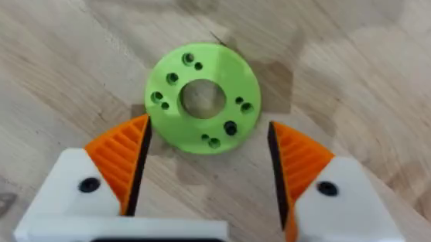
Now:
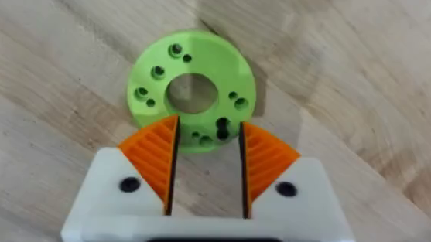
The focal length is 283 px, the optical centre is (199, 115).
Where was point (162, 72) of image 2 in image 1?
[176, 78]
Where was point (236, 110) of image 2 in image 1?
[242, 114]
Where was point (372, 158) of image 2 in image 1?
[378, 169]
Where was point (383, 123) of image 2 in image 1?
[387, 133]
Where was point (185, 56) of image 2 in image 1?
[196, 64]
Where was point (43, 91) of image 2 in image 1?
[73, 95]
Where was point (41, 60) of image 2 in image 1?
[73, 67]
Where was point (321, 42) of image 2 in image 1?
[322, 55]
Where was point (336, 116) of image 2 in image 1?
[340, 125]
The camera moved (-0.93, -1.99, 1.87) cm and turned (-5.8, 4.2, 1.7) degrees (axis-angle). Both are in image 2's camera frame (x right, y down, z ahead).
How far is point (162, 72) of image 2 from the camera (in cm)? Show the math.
Same point in image 1: (176, 78)
Lens distortion: small
Without the rotation = (176, 78) rotated by (5.8, -4.2, -1.7) degrees = (153, 49)
Disparity in y = 49 - 72 = -23 px
Pixels from centre = 49 - 115 = -66 px
Depth = (focal length * move down - pixels from centre * move ahead) / disparity = (283 * (-1.99) - (-66) * 1.87) / (-23) = (-563.17 - (-123.42)) / (-23) = -439.75 / (-23) = 19.1 cm
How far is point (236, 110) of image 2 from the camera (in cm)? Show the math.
Same point in image 1: (242, 114)
Lens distortion: small
Without the rotation = (242, 114) rotated by (5.8, -4.2, -1.7) degrees = (221, 84)
Disparity in y = 84 - 110 = -26 px
Pixels from centre = 84 - 115 = -31 px
Depth = (focal length * move down - pixels from centre * move ahead) / disparity = (283 * (-1.99) - (-31) * 1.87) / (-26) = (-563.17 - (-57.97)) / (-26) = -505.2 / (-26) = 19.4 cm
